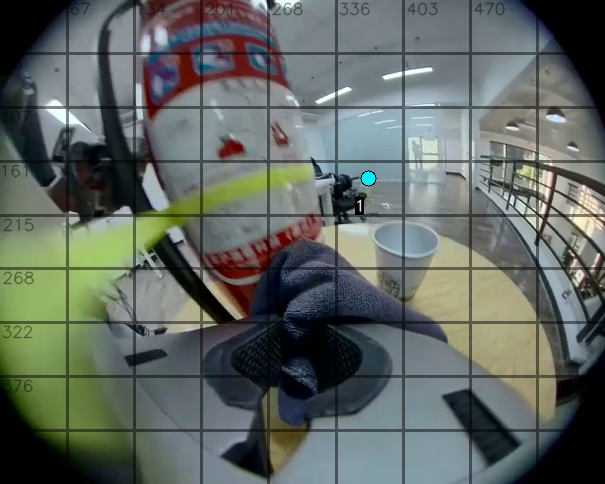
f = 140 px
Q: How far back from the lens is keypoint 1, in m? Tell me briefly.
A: The camera is 4.60 m from keypoint 1.
